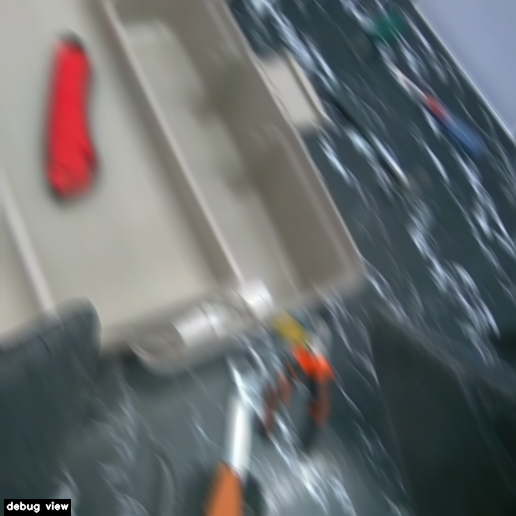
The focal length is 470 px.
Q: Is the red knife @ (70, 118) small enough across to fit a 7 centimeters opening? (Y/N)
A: Y
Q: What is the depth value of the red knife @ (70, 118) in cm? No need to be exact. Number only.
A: 36
